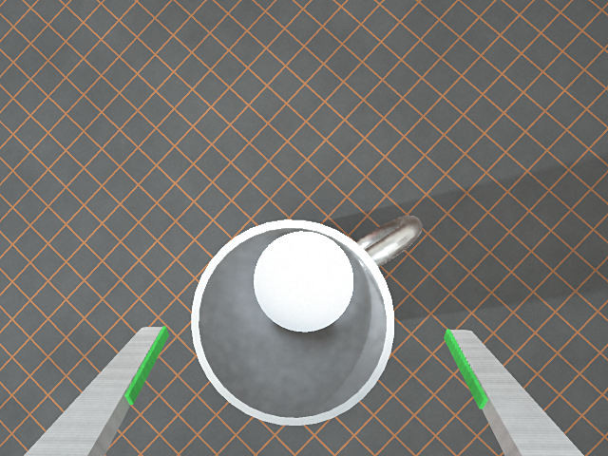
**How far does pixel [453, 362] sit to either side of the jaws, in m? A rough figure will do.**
0.11 m to the right, approximately.

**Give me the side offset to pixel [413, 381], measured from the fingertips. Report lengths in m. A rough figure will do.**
Best guess: 0.08 m to the right.

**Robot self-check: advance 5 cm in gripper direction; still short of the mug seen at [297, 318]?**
Yes.

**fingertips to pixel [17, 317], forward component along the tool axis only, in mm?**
Pixel [17, 317] is 90 mm ahead.

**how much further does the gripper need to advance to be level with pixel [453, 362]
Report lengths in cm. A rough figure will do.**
7 cm more.

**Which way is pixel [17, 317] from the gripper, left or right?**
The answer is left.

